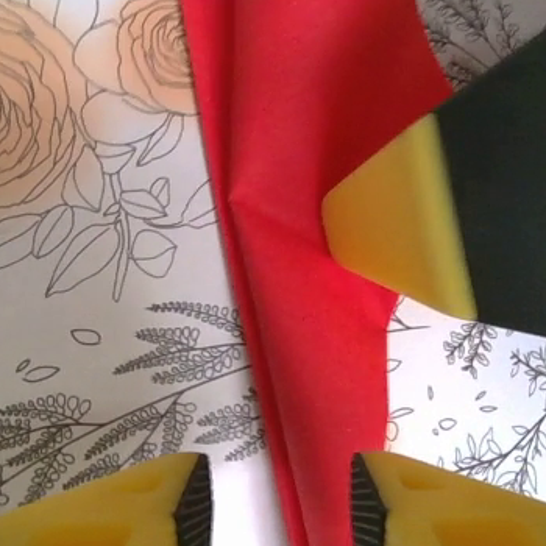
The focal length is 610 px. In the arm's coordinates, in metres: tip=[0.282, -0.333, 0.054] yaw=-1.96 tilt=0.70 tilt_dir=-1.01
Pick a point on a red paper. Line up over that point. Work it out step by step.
Red paper: pixel (315, 66)
Where the gripper would land: (208, 439)
Error right in the image ~ 0.018 m
Error up in the image ~ 0.077 m
Image right, in the arm's axes = (cos(yaw), sin(yaw)) = (cos(-1.96), sin(-1.96)) = (-0.379, -0.925)
Image up, in the arm's axes = (-sin(yaw), cos(yaw)) = (0.925, -0.379)
Move = error right * image right + error up * image up = 0.018 * (-0.379, -0.925) + 0.077 * (0.925, -0.379) = (0.064, -0.046) m
New position = tip + move = (0.282, -0.333) + (0.064, -0.046) = (0.346, -0.379) m
Distance to move = sqrt(0.064**2 + (-0.046)**2) = 0.079 m
Lined up to begin with (within 0.02 m)? 0.079 >= 0.02, so no
